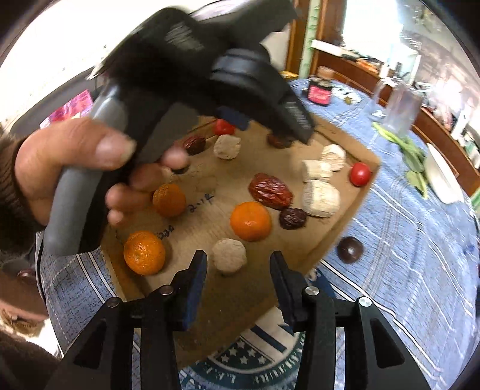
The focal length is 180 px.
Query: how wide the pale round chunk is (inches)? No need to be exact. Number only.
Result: 1
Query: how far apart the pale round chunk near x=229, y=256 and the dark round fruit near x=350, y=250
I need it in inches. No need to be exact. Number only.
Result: 4
